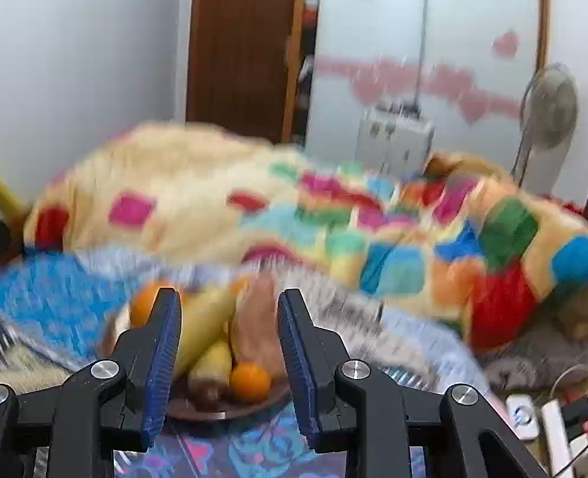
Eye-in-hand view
[INFO] estimated depth of the point at (211, 139): 103 centimeters
[INFO] the point at (159, 463) distance from the point at (124, 124): 222 centimeters
[INFO] the point at (311, 187) distance from viewpoint: 99 centimeters
[INFO] depth reading for the point at (275, 49): 240 centimeters
[INFO] distance from the point at (211, 139) to the point at (196, 467): 94 centimeters
[INFO] the point at (124, 124) distance to camera: 203 centimeters
